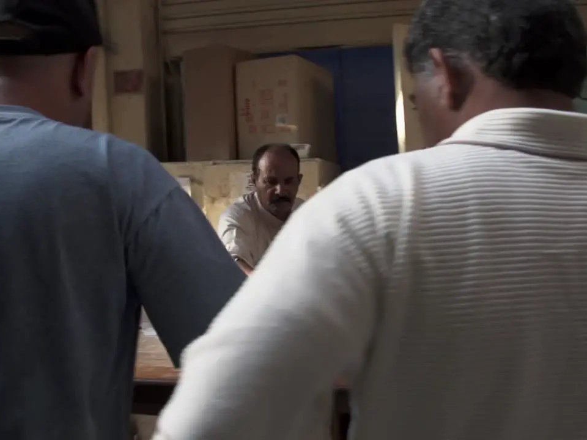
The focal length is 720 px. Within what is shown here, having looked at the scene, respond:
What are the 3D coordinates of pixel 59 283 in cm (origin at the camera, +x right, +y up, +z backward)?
(-26, -7, -80)

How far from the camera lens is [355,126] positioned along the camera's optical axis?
394cm

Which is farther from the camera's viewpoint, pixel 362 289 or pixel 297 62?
pixel 297 62

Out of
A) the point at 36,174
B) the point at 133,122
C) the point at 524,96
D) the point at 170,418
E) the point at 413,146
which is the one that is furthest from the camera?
the point at 133,122

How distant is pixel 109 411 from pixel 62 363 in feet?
0.33

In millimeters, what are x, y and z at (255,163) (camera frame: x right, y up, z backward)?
(-170, 251, -3187)

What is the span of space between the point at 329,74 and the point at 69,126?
122 inches

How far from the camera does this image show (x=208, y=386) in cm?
52

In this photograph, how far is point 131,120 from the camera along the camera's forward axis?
3.77m

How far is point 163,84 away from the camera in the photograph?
13.0 ft

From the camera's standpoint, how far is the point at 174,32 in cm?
397

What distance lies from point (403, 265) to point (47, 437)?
0.47 metres

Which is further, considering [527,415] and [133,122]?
[133,122]

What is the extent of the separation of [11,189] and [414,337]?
480mm

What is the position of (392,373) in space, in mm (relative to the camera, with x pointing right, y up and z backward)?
(81, -126, -588)

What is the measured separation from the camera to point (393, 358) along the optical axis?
58cm

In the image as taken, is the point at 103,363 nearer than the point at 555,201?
No

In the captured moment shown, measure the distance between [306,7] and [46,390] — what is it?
3.33m

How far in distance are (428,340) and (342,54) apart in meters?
3.51

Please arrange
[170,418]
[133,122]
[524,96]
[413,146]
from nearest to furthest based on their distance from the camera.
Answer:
[170,418], [524,96], [413,146], [133,122]

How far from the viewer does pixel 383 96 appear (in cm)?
390

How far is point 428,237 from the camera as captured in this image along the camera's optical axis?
1.88 feet

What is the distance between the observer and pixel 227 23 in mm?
3896
